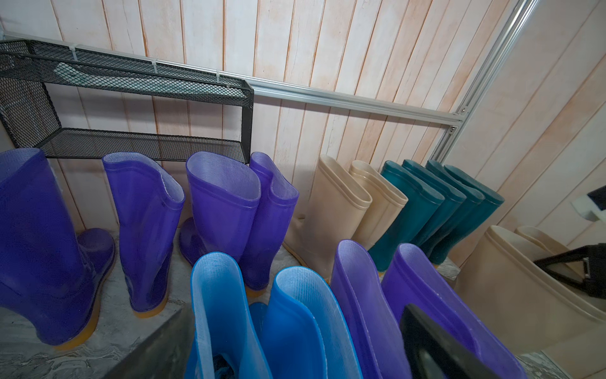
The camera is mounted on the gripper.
The depth of pixel (x=308, y=239) is 0.510 metres.
Pixel (x=464, y=16) appears at a camera distance of 0.559 metres.
Along the camera's viewing axis, pixel (x=153, y=285) is 0.373 metres out.
